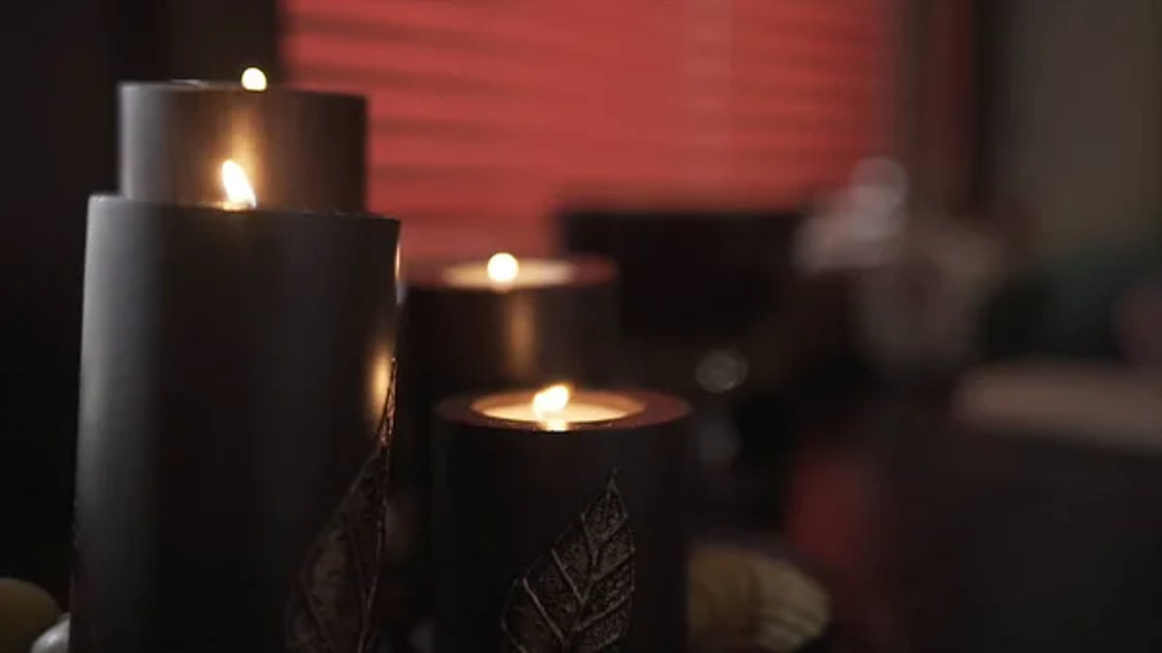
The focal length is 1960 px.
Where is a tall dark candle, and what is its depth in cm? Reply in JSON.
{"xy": [248, 136], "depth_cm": 54.5}
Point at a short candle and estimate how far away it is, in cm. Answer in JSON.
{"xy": [558, 407], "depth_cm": 55.6}
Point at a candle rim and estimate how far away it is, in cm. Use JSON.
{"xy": [244, 210], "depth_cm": 48.1}
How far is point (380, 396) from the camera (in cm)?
50.6
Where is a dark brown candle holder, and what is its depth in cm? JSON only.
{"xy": [489, 363], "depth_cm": 58.8}
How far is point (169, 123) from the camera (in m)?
0.54
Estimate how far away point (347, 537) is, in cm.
50.0
